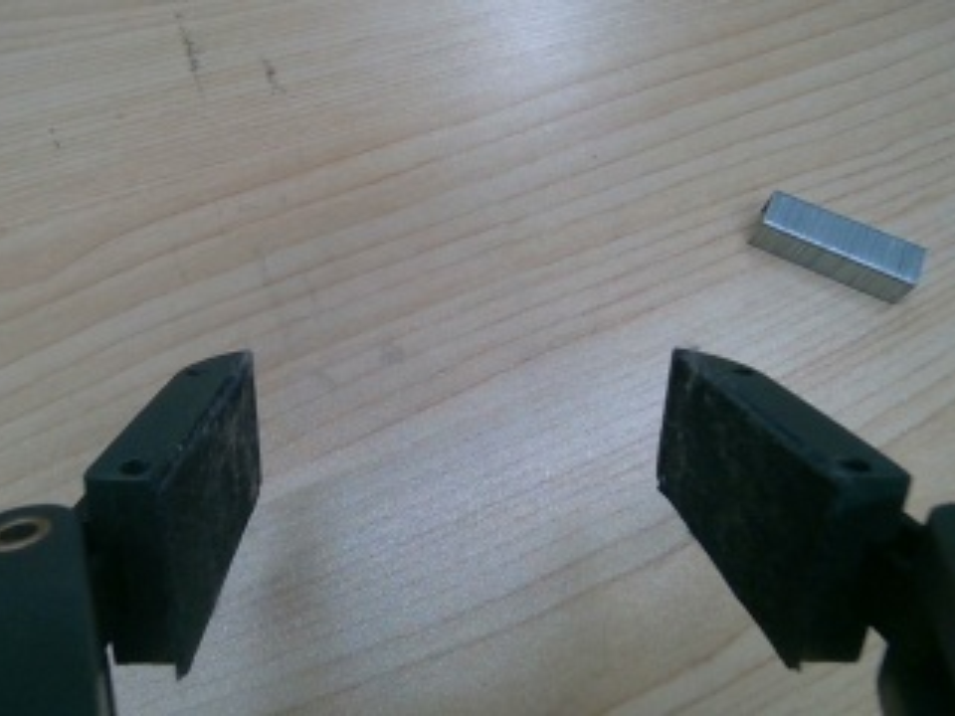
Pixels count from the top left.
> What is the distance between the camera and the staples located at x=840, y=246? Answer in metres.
That's 0.151 m.
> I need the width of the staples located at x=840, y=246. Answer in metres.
About 0.014 m across.
